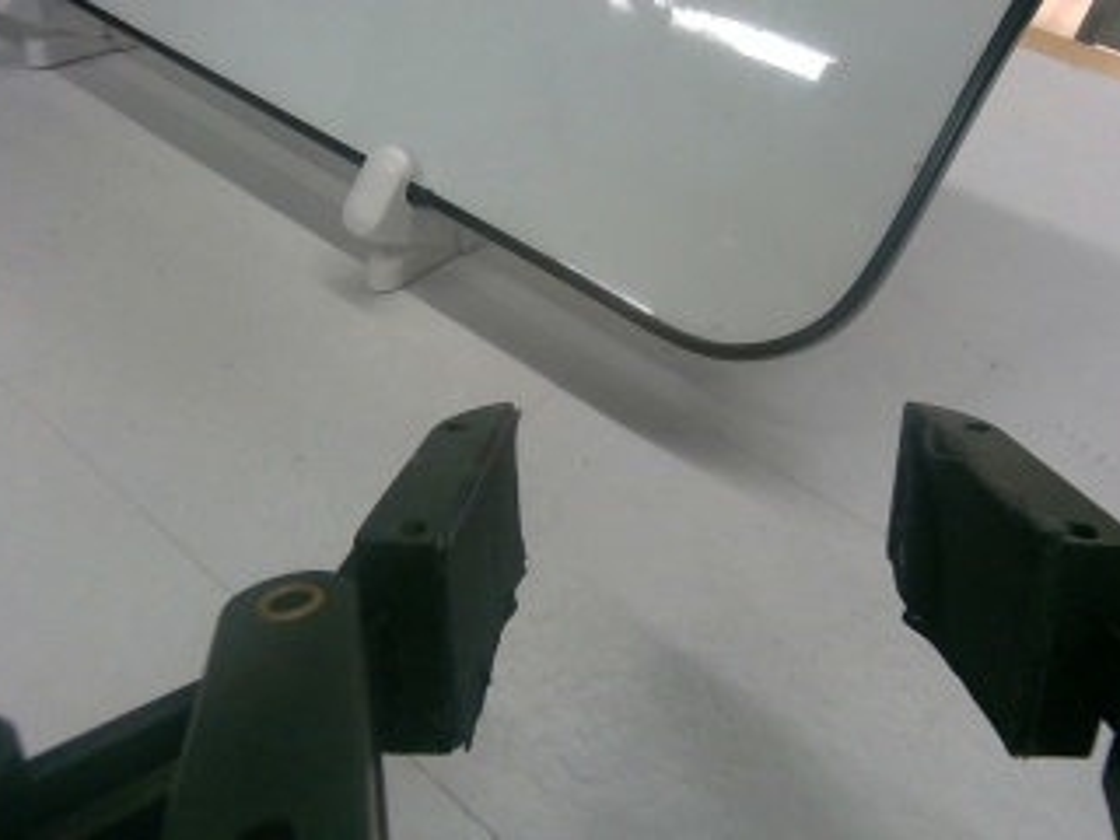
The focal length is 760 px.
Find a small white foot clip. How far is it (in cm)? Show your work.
Pixel: (414, 236)
Edges: (368, 158), (428, 272)
Size in the image = √((428 − 368)² + (272 − 158)²) = 129 px
Physical size ≈ 3.2 cm
Distance = focal length × physical size / size in the image = 760 × 3.2 / 129 = 18.9 cm
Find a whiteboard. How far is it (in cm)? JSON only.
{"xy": [698, 145], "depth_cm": 15.5}
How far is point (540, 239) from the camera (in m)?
0.17
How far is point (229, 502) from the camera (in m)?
0.15
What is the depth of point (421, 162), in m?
0.18
